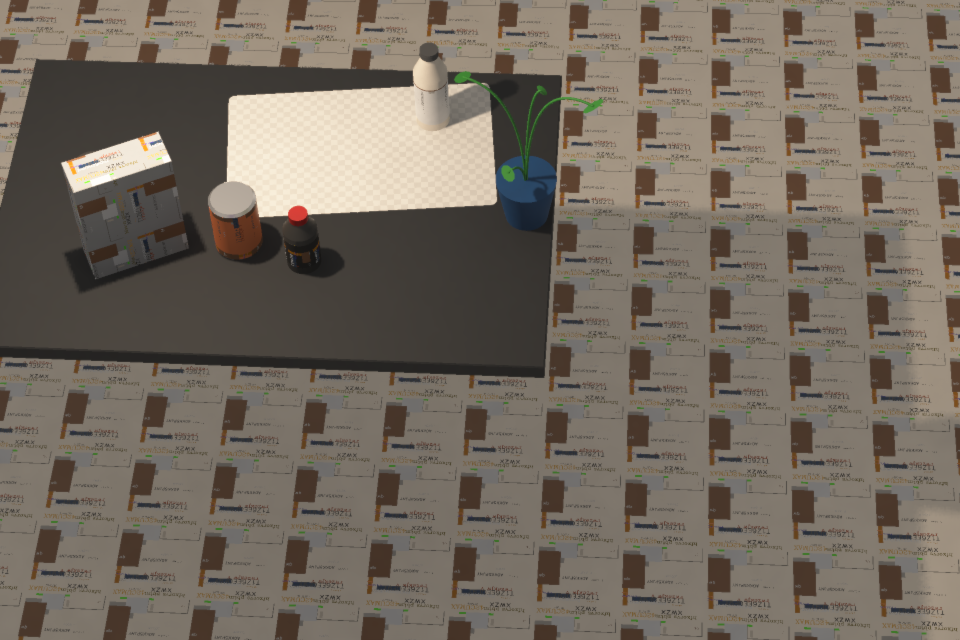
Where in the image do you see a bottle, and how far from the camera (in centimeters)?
[301, 241], 355.4 centimeters

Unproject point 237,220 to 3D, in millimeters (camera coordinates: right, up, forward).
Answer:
(-370, 152, 3558)

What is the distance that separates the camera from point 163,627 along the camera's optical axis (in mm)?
4187

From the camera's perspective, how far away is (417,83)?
12.168 ft

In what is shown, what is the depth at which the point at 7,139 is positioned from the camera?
489.6cm

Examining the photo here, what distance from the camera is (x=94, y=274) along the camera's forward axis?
361.2cm

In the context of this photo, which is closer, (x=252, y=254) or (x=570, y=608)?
(x=252, y=254)

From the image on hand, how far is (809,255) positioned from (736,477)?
55.4 centimetres

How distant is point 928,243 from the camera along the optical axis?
183.82 inches

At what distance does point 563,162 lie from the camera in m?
4.82

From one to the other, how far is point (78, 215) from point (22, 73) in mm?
1590

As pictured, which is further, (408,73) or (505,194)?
(408,73)

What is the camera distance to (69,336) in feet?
11.67

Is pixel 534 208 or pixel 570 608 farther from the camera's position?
pixel 570 608

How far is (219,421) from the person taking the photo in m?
4.45

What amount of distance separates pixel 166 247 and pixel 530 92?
65.9cm

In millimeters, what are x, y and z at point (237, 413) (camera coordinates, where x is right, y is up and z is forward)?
(-464, -179, 4463)

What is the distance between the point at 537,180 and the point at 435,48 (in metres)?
0.27
